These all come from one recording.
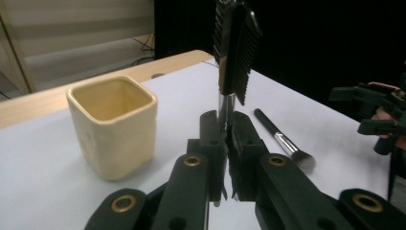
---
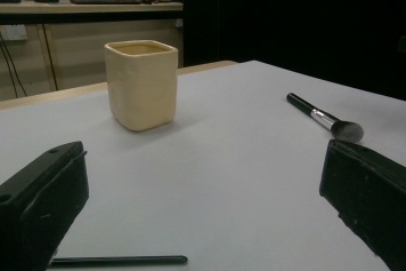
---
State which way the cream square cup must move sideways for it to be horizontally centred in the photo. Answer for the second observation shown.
right
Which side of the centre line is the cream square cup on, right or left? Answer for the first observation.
left
